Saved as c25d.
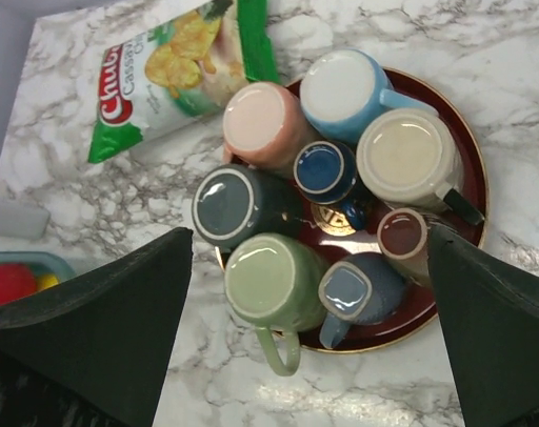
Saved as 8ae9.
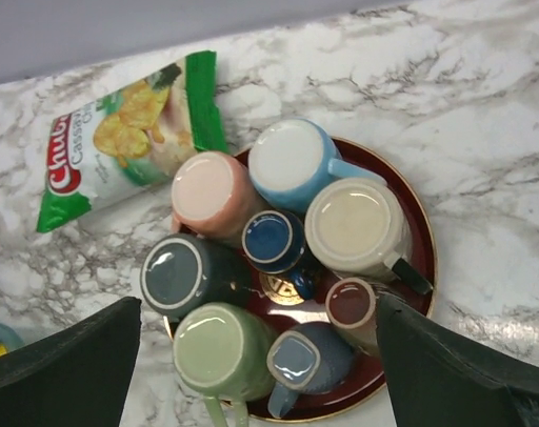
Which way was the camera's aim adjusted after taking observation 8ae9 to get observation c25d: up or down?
down
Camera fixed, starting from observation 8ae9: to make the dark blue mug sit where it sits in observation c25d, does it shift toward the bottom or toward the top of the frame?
toward the top
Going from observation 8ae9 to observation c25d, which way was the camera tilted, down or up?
down
